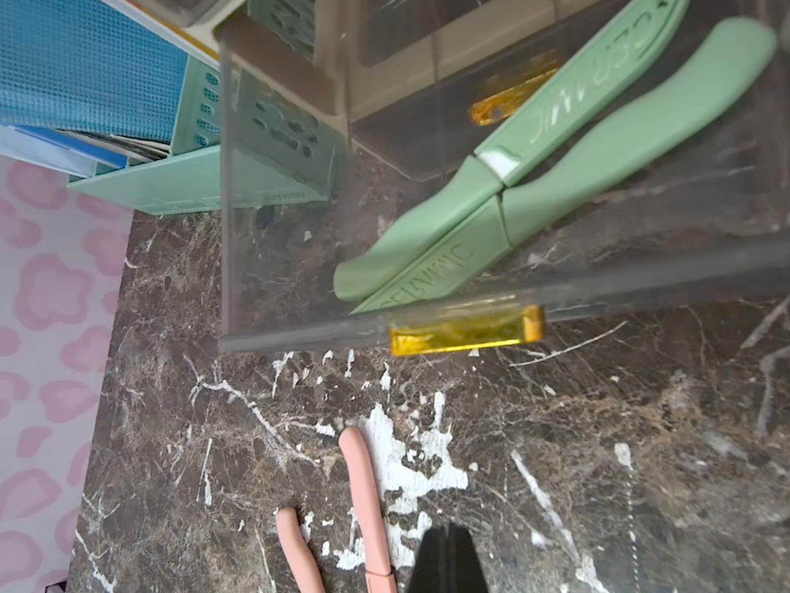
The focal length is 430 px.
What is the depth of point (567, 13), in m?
0.163
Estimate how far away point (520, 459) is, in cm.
23.8
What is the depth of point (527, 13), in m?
0.170
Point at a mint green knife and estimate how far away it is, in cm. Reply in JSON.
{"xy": [625, 47], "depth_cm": 14.0}
